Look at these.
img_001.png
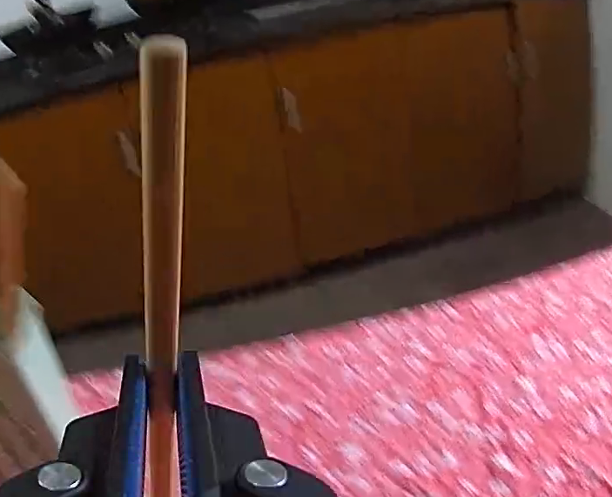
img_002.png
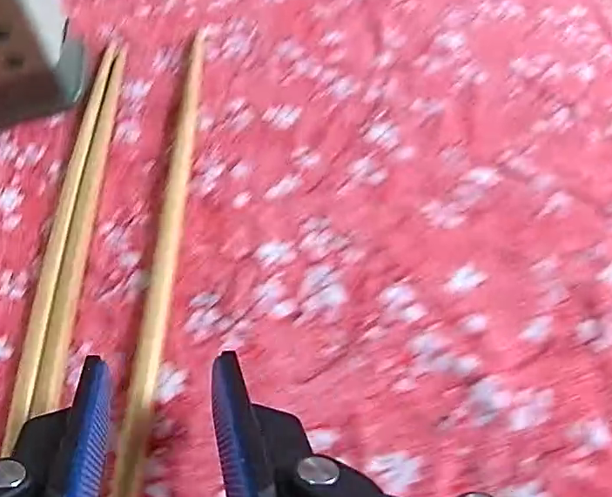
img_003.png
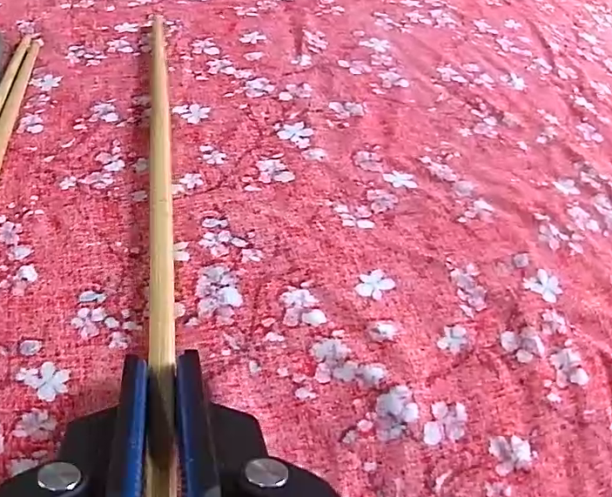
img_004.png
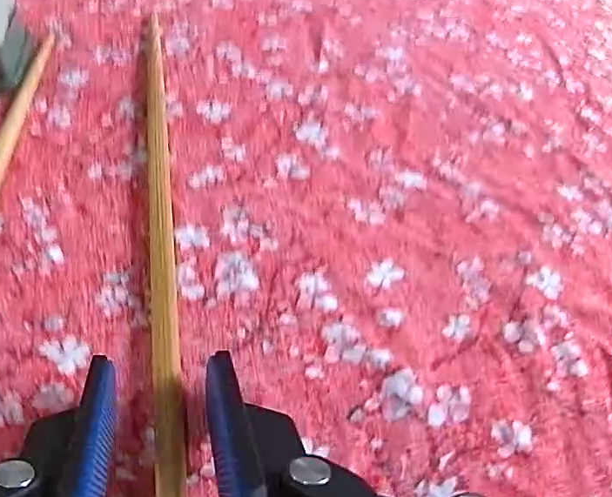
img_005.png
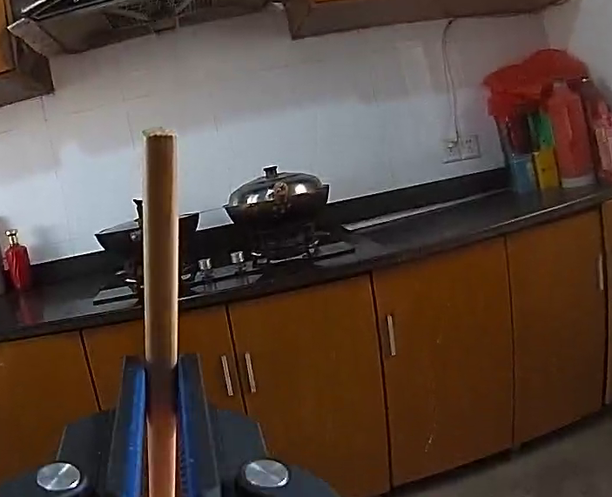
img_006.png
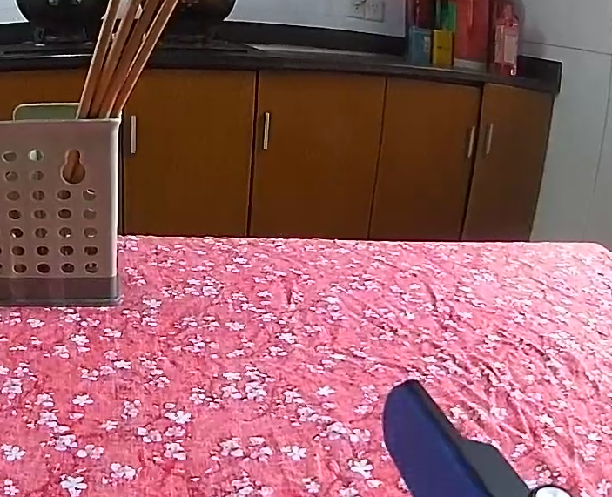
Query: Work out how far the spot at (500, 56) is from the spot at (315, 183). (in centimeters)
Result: Somewhere around 90 cm.
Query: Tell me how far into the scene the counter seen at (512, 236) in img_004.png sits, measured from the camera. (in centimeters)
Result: The counter seen at (512, 236) in img_004.png sits about 17 cm away.
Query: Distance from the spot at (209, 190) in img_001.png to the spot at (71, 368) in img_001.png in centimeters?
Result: About 64 cm apart.
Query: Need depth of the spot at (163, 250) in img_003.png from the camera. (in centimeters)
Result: About 15 cm.
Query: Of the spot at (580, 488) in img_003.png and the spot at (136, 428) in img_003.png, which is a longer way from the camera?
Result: That's the spot at (580, 488) in img_003.png.
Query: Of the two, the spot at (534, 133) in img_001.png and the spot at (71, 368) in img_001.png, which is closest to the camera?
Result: It's the spot at (71, 368) in img_001.png.
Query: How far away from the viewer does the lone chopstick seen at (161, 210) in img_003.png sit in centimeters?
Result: Roughly 16 cm from the viewpoint.
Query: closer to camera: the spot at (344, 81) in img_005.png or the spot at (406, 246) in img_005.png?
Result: The spot at (406, 246) in img_005.png sits closer.
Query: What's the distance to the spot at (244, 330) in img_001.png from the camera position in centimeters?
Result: I'd estimate 150 cm.
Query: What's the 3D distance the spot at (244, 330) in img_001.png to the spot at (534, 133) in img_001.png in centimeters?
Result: Somewhere around 114 cm.
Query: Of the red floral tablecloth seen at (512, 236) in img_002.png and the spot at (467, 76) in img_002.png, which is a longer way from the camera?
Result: The spot at (467, 76) in img_002.png lies farther out.
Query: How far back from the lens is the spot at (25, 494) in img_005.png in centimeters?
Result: 7 cm, roughly.
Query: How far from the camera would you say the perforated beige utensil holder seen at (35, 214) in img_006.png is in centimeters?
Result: I'd say 34 cm.
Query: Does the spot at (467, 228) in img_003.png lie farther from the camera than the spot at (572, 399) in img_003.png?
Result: Yes.
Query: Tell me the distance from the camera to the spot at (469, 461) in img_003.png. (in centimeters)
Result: 12 cm from the camera.
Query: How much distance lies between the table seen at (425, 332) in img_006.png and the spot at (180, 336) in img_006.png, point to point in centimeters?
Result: About 19 cm, straight-line.
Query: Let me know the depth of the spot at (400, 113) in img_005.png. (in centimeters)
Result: Roughly 195 cm from the viewpoint.
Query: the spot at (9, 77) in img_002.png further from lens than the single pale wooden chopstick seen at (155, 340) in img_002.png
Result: Yes.
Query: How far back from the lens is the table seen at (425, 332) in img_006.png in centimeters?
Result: 42 cm.
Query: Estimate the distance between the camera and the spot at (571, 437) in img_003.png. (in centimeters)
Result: The camera is 13 cm from the spot at (571, 437) in img_003.png.
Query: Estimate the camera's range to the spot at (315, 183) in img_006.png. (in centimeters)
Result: Depth: 166 cm.
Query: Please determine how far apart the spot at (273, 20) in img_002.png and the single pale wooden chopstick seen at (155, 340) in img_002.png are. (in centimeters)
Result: Just about 17 cm.
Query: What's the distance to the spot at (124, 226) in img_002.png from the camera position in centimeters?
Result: It's 17 cm away.
